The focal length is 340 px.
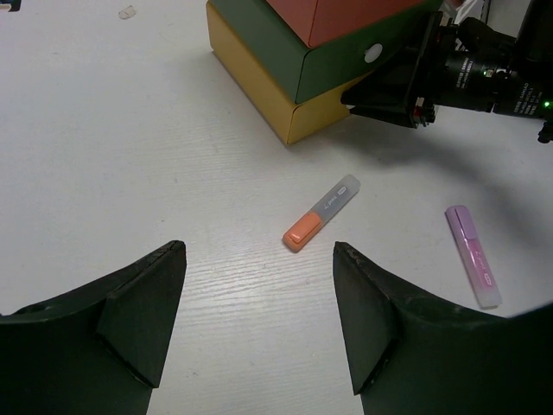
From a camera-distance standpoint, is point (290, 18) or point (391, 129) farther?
point (391, 129)

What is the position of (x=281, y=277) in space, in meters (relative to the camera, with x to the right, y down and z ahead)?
(0.012, 0.072, 0.363)

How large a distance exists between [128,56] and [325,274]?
0.403 m

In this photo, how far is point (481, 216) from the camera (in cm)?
41.3

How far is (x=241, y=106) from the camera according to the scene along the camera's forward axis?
45.4 centimetres

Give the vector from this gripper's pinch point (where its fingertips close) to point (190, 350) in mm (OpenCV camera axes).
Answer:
(-71, 118, 177)

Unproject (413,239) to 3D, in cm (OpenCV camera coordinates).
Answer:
(16.7, 3.3, 39.3)

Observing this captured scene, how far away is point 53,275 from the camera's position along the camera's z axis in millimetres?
346

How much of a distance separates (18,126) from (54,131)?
0.148ft

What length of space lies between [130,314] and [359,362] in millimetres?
69

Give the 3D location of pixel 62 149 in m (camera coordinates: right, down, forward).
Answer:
(-0.251, -0.075, 0.407)

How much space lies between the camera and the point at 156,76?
1.527 feet

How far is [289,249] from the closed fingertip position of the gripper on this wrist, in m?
0.230

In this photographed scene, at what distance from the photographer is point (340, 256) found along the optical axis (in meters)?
0.132

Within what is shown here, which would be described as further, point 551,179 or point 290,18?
point 551,179

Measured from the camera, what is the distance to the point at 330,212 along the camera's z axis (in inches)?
15.25

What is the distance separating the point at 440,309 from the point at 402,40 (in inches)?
14.92

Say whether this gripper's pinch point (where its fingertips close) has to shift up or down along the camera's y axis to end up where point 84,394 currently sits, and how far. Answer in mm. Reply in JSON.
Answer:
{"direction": "down", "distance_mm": 24}

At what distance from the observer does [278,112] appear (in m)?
0.403

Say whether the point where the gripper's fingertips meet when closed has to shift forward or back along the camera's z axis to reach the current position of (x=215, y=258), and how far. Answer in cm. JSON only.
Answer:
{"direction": "forward", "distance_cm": 21.7}

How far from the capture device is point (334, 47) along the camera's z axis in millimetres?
314

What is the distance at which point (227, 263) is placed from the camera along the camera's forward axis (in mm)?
365

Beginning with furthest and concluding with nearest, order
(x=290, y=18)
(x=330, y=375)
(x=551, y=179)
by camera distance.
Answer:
(x=551, y=179)
(x=330, y=375)
(x=290, y=18)

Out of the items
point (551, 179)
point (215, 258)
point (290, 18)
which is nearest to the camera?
point (290, 18)

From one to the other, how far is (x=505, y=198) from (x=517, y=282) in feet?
0.357

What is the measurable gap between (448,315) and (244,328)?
11.57 inches

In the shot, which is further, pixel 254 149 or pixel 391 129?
pixel 391 129
